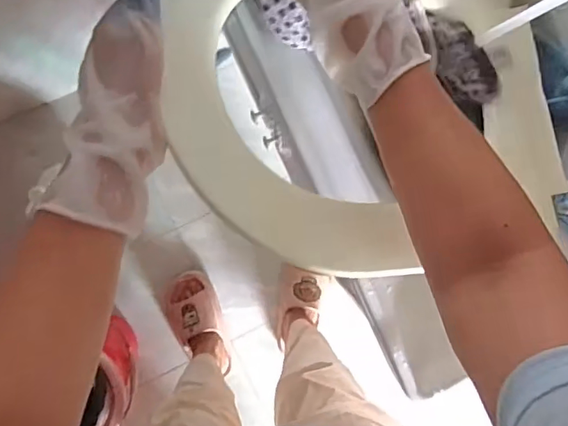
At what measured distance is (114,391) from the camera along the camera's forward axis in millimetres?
927

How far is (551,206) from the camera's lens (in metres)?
0.514

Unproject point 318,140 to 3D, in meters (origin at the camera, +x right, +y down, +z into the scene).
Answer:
(0.033, -0.070, 0.480)

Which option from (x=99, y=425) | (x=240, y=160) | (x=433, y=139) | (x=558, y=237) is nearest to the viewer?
(x=433, y=139)

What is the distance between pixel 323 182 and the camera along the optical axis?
0.477 meters

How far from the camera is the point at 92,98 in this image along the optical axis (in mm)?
346

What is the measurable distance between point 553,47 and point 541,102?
88 mm

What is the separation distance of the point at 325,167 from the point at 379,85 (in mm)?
145

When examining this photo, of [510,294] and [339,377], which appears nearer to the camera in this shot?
[510,294]

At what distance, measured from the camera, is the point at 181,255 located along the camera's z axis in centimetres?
122.9

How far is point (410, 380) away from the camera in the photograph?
1.566 ft

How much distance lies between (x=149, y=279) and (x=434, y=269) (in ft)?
3.351

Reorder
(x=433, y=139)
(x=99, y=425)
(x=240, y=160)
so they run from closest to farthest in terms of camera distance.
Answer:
(x=433, y=139) < (x=240, y=160) < (x=99, y=425)

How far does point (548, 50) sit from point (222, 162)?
427mm

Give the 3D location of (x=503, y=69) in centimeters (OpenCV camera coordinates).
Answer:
(23.9, -15.6, 52.6)

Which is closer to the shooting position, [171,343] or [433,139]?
[433,139]

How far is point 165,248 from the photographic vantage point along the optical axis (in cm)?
123.6

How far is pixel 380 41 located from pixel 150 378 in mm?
1019

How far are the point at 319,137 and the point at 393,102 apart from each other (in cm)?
14.6

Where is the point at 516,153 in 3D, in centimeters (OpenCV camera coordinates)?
(24.8, -6.4, 52.0)

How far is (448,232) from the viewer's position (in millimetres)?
313

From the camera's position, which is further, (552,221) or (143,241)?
(143,241)

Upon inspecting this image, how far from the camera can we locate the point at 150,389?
3.759 feet
